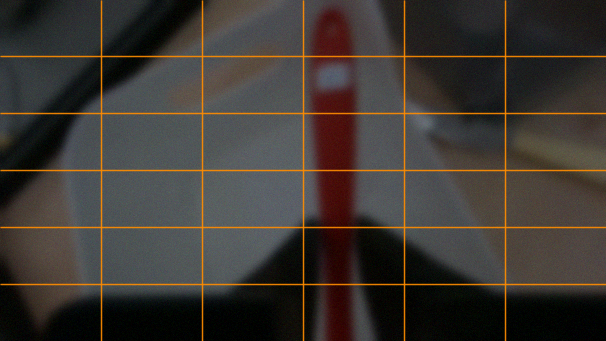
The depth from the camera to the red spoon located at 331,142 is 94 millimetres.
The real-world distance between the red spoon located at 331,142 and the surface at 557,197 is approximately 130 millimetres.
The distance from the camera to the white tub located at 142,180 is 178 millimetres.
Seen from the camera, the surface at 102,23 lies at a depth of 1469 millimetres.
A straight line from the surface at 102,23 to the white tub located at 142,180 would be 1731 millimetres long.
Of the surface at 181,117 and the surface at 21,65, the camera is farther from the surface at 21,65.
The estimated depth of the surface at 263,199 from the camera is 181 millimetres.
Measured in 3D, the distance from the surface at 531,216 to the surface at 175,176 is 197 millimetres.
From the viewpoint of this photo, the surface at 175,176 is 190 millimetres away.
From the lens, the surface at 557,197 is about 149 millimetres away.
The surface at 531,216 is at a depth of 150 millimetres.
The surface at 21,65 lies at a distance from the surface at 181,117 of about 1980 millimetres.
